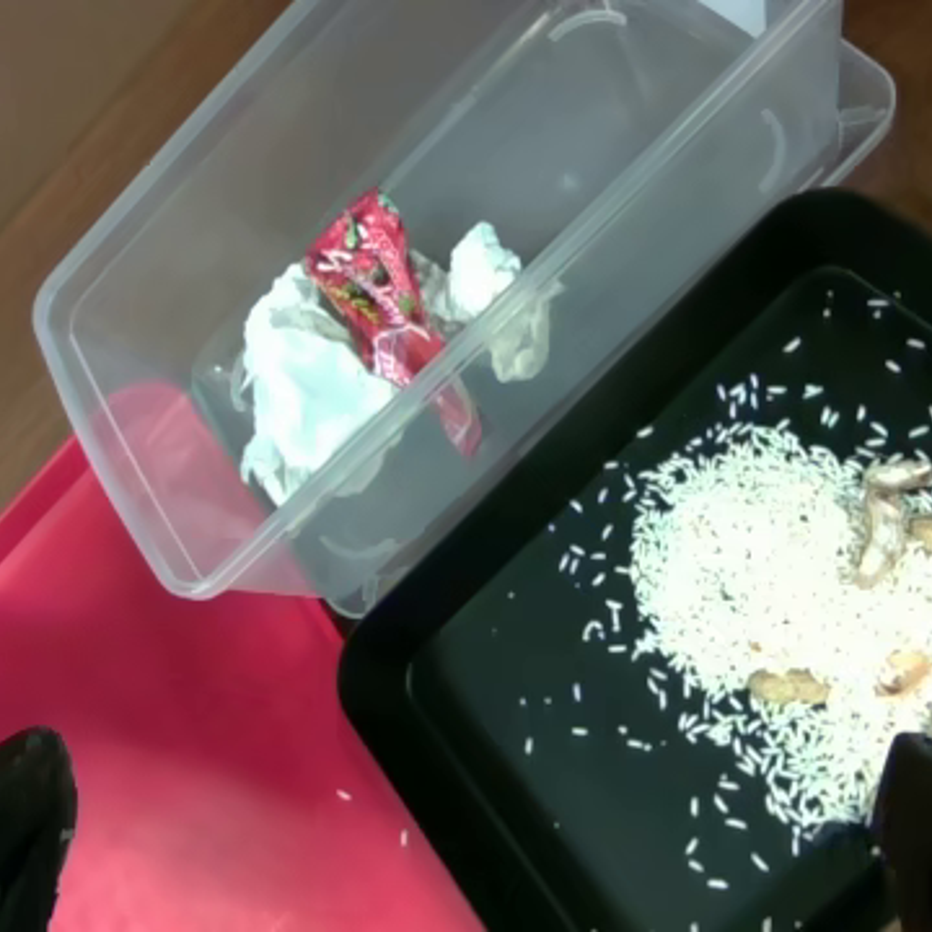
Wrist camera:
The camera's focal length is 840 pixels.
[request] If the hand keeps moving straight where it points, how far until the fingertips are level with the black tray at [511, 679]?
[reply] 0.198 m
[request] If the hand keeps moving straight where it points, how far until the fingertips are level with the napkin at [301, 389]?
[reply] 0.265 m
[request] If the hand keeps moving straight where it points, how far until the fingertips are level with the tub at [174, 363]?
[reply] 0.338 m
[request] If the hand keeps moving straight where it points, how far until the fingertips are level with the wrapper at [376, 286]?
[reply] 0.303 m
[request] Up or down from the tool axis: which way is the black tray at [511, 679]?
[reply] down
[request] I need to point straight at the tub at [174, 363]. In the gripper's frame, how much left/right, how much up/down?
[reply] left by 0.155 m; down by 0.060 m
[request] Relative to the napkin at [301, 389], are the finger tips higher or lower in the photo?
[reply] lower
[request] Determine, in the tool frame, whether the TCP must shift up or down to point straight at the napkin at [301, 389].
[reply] down
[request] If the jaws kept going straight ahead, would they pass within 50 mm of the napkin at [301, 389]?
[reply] no
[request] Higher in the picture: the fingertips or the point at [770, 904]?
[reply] the fingertips
